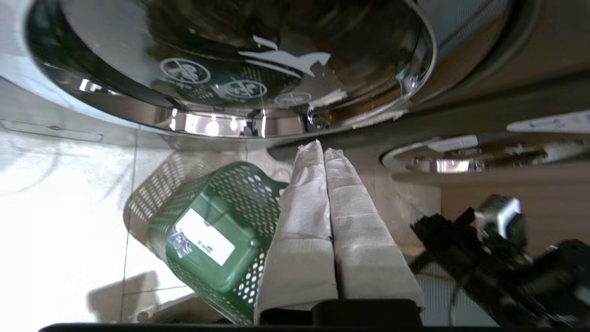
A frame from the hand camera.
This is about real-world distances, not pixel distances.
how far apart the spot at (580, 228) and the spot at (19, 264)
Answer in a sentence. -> Between the spot at (580, 228) and the spot at (19, 264), the distance is 163.9 cm.
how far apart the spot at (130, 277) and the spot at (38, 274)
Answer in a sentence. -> Between the spot at (130, 277) and the spot at (38, 274), the distance is 19.2 cm.
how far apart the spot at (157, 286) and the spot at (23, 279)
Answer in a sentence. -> Between the spot at (157, 286) and the spot at (23, 279), the distance is 28.7 cm.
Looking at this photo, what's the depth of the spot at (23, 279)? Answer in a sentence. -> From the lens, the spot at (23, 279) is about 66.1 cm away.
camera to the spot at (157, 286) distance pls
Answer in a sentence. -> The depth of the spot at (157, 286) is 82.5 cm.
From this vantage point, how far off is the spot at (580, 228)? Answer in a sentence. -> From the viewpoint of this photo, the spot at (580, 228) is 102.0 cm away.
